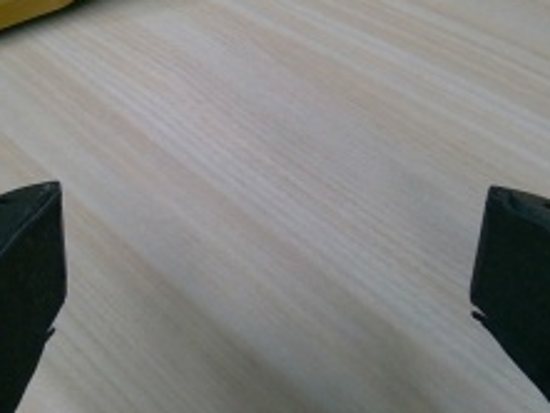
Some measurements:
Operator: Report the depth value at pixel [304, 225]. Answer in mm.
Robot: Approximately 147 mm.
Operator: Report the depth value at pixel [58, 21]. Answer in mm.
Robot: Approximately 180 mm.
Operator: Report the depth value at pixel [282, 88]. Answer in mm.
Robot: Approximately 166 mm.
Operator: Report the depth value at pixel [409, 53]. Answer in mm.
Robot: Approximately 171 mm.
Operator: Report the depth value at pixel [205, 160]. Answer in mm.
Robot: Approximately 156 mm.
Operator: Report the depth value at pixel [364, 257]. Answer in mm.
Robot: Approximately 143 mm.
